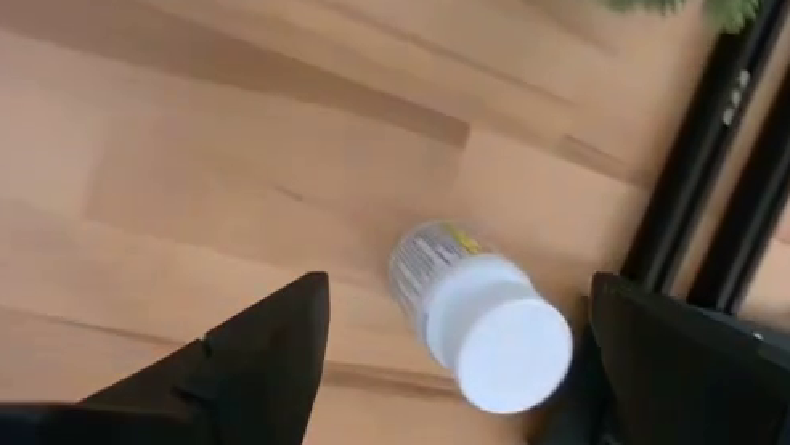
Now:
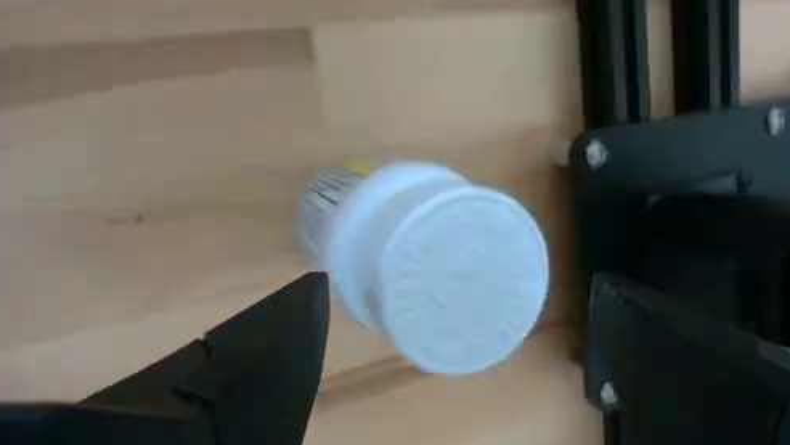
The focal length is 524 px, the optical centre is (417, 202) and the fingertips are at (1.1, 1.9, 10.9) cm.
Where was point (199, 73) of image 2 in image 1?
[385, 121]
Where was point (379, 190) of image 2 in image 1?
[481, 273]
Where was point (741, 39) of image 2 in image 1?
[759, 268]
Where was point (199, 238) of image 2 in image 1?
[327, 228]
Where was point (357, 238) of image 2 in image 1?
[458, 293]
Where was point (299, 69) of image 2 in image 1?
[449, 148]
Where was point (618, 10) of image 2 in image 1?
[682, 209]
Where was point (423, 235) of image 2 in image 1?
[505, 314]
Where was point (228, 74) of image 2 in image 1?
[402, 130]
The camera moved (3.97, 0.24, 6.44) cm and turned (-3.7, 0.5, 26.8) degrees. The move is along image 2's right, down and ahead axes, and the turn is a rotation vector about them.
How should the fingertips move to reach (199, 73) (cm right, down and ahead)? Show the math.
In image 1: (385, 121)
Lens distortion: small
Without the rotation = (385, 121) rotated by (3.7, -0.5, -26.8) degrees = (339, 112)
Parallax in x = 339 - 199 = 140 px
Pixels from centre = 339 - 417 = -78 px
Depth = (focal length * move right - pixels from centre * move ahead) / parallax = (524 * 3.97 - (-78) * 6.44) / 140 = (2080.28 - (-502.32)) / 140 = 2582.6 / 140 = 18.4 cm
Right of the camera = (x - centre x) * depth / focal length = (199 - 417) * 18.4 / 524 = -7.7 cm
Down from the camera = (y - centre y) * depth / focal length = (73 - 202) * 18.4 / 524 = -4.5 cm
Offset = (right, down, depth) - fingertips = (-7.7, -4.5, 18.4) - (1.1, 1.9, 10.9) = (-8.8, -6.4, 7.5) cm
Between the fingers? no
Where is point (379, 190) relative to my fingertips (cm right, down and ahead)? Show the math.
In image 1: (481, 273)
Lens distortion: small
Without the rotation = (481, 273) rotated by (3.7, -0.5, -26.8) degrees = (493, 205)
Parallax in x = 493 - 379 = 114 px
Pixels from centre = 493 - 417 = 76 px
Depth = (focal length * move right - pixels from centre * move ahead) / parallax = (524 * 3.97 - 76 * 6.44) / 114 = (2080.28 - 489.44) / 114 = 1590.84 / 114 = 14.0 cm
Right of the camera = (x - centre x) * depth / focal length = (379 - 417) * 14.0 / 524 = -1.0 cm
Down from the camera = (y - centre y) * depth / focal length = (190 - 202) * 14.0 / 524 = -0.3 cm
Offset = (right, down, depth) - fingertips = (-1.0, -0.3, 14.0) - (1.1, 1.9, 10.9) = (-2.1, -2.2, 3.1) cm
Between the fingers? no
